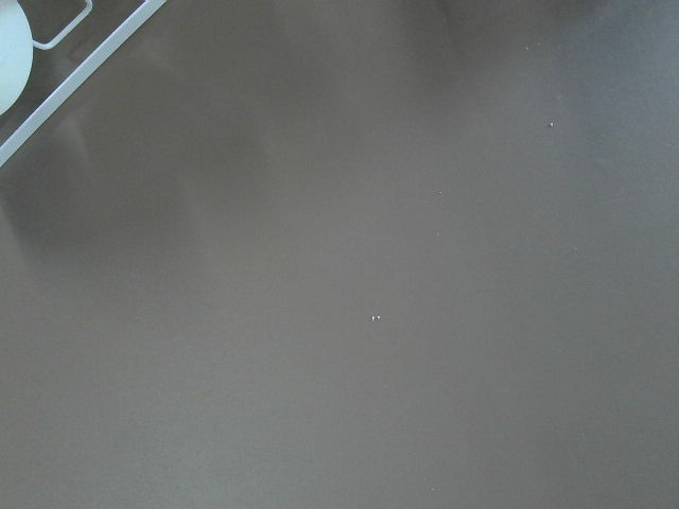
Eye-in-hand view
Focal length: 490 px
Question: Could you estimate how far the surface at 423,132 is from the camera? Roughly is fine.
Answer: 33cm.

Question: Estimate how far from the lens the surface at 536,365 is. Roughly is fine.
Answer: 34cm.

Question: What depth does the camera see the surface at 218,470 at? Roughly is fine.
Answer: 35cm.

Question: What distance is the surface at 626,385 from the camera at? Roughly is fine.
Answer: 35cm.

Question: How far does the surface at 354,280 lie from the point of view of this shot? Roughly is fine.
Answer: 34cm.

